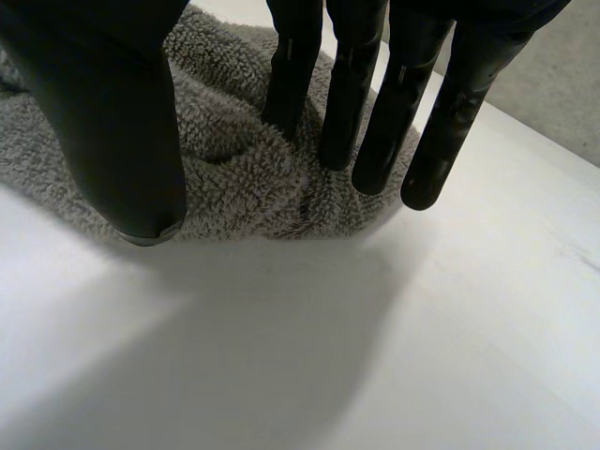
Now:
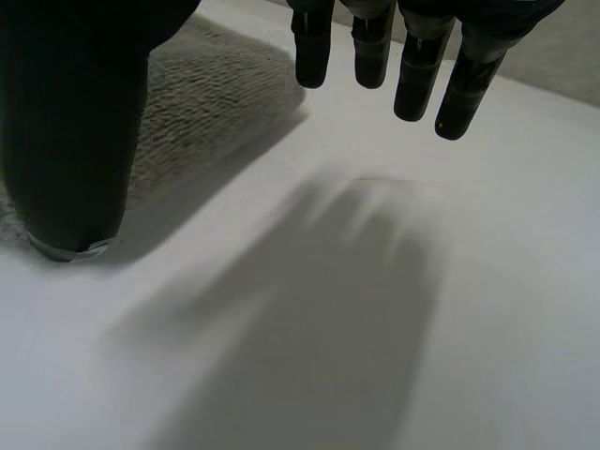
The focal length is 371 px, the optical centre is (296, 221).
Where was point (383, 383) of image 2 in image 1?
[219, 378]
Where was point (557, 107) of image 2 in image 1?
[549, 152]
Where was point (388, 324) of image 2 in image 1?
[258, 314]
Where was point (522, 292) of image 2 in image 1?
[436, 316]
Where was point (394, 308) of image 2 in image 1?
[273, 298]
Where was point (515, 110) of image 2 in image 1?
[504, 143]
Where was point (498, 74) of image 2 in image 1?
[500, 108]
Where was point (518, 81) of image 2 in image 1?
[519, 119]
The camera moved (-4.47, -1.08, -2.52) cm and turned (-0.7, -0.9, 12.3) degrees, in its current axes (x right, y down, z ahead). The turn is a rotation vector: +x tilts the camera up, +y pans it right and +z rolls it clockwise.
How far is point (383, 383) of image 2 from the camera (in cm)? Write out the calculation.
Same point in image 1: (219, 378)
Lens distortion: small
Without the rotation = (219, 378) rotated by (0.7, 0.9, -12.3) degrees = (260, 384)
Parallax in x = 260 - 383 = -123 px
Pixels from centre = 260 - 296 = -36 px
Depth = (focal length × move right - pixels from centre × move ahead) / parallax = (371 × (-4.47) - (-36) × (-2.52)) / (-123) = (-1658.37 - 90.72) / (-123) = -1749.09 / (-123) = 14.2 cm
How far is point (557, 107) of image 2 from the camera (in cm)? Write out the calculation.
Same point in image 1: (549, 152)
Lens distortion: small
Without the rotation = (549, 152) rotated by (0.7, 0.9, -12.3) degrees = (537, 93)
Parallax in x = 537 - 557 = -20 px
Pixels from centre = 537 - 296 = 241 px
Depth = (focal length × move right - pixels from centre × move ahead) / parallax = (371 × (-4.47) - 241 × (-2.52)) / (-20) = (-1658.37 - (-607.32)) / (-20) = -1051.05 / (-20) = 52.6 cm
